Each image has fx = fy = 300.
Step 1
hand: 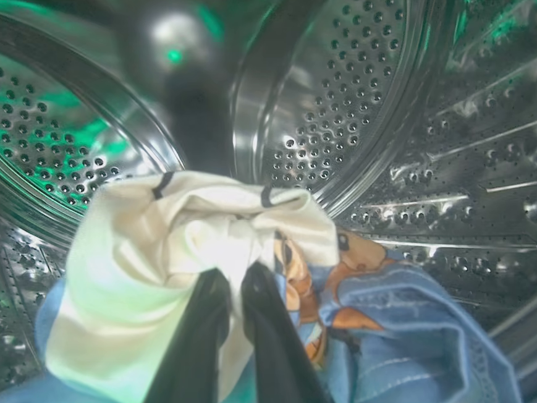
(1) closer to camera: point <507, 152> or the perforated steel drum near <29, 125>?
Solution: point <507, 152>
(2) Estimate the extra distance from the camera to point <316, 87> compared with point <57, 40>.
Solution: 80 mm
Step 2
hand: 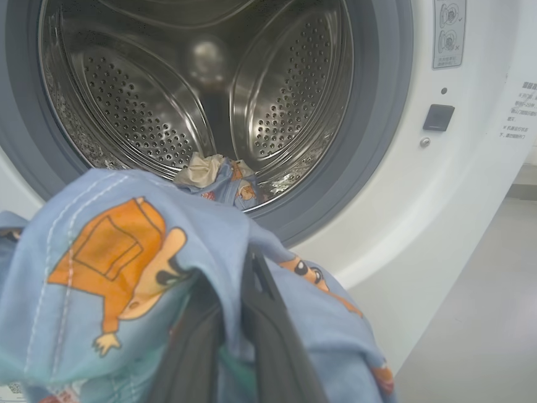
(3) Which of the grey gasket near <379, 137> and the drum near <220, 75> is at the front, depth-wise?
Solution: the grey gasket
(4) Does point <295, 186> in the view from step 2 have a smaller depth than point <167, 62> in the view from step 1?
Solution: no
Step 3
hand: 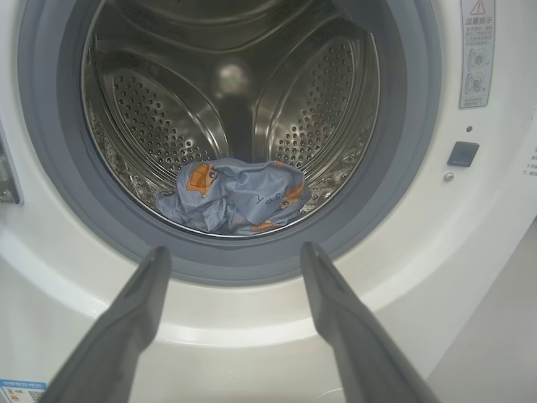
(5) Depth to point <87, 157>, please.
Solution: 289 mm
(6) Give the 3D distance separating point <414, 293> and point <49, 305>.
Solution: 386 mm
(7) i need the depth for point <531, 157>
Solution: 274 mm
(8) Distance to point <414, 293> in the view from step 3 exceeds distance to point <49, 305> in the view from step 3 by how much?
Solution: 49 mm
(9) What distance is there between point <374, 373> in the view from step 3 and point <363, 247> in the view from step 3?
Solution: 278 mm
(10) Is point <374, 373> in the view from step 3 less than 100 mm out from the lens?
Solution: yes
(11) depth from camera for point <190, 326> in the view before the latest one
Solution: 67 mm
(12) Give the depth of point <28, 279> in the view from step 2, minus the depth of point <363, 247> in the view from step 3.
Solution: -250 mm
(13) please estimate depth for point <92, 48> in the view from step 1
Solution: 264 mm
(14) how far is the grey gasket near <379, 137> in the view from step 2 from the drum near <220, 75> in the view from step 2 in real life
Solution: 381 mm
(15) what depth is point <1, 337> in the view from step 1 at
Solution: 224 mm
